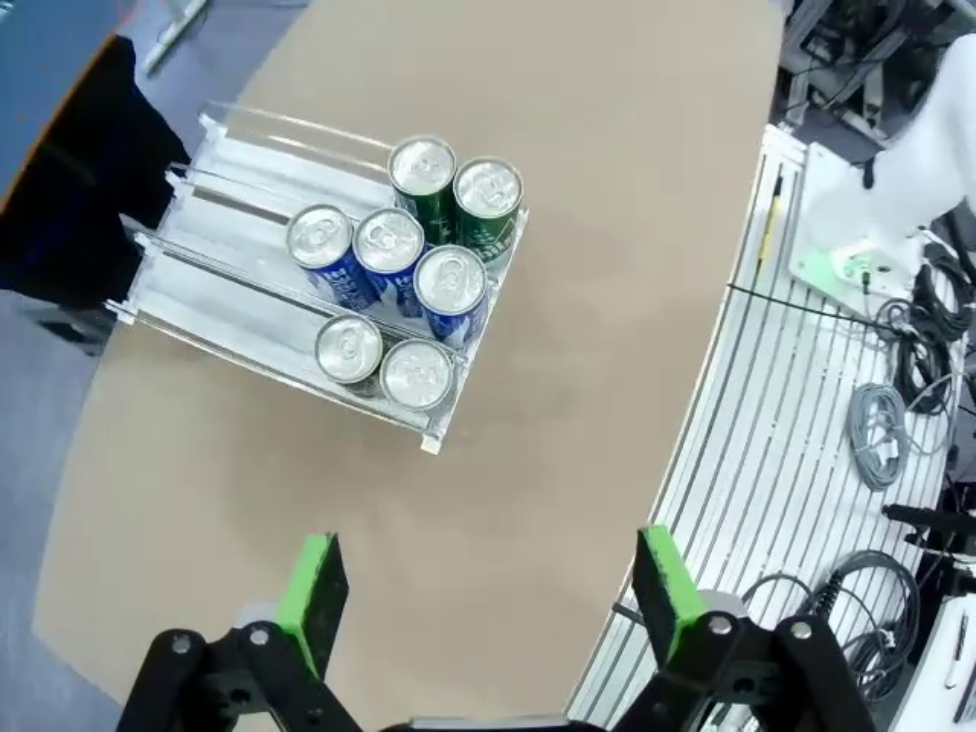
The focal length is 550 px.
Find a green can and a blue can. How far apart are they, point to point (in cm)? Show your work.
Green can: pixel (485, 182), depth ≈ 39.2 cm
Blue can: pixel (449, 278), depth ≈ 38.1 cm
Gap in the image plane ≈ 7.9 cm
Depth gap = 39.2 - 38.1 = 1.1 cm
Total distance = √(gap in the image plane² + depth gap²) = √(7.9² + 1.1²) = 8.0 cm
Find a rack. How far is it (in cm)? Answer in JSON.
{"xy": [218, 282], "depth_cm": 51.0}
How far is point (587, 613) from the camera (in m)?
0.489
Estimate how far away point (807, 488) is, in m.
0.648
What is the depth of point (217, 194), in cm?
52.4
